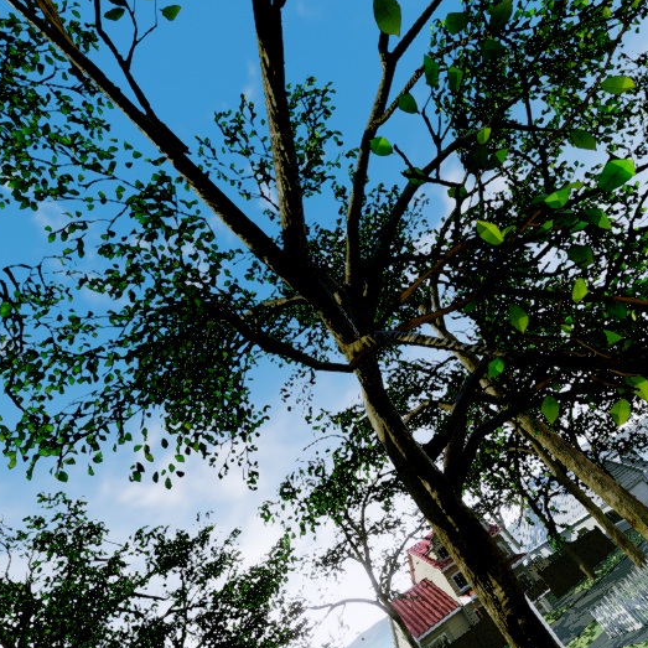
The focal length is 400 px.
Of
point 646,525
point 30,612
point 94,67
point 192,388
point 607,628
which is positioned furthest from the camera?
point 607,628

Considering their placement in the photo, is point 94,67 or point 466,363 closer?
point 94,67

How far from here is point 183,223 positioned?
4267 mm

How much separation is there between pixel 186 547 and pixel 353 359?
66.2 ft

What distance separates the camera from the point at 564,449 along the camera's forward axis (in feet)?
63.7

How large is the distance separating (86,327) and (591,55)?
7.81 meters

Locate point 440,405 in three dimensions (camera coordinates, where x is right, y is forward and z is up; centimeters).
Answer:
(183, 630, -128)

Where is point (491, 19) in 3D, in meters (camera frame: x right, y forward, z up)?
(0.60, 1.41, 1.09)

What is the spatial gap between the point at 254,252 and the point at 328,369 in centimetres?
379

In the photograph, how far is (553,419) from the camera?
1.66 metres

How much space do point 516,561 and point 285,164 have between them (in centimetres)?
4703

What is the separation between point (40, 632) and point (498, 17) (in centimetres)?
1624

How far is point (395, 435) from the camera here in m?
3.62

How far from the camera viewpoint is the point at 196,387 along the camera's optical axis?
540 cm

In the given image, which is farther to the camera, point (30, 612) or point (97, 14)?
point (30, 612)

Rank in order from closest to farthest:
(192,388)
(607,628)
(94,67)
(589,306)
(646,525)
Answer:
1. (94,67)
2. (589,306)
3. (192,388)
4. (646,525)
5. (607,628)

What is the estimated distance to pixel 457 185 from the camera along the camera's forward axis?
179 centimetres

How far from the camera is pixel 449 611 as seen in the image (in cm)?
3669

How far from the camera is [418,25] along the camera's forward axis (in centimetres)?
509

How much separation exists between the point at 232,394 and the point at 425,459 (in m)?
2.58

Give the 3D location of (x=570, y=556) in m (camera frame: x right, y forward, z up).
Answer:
(20.19, 33.19, -19.08)

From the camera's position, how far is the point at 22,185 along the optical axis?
13.8ft

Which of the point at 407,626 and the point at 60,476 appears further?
the point at 407,626
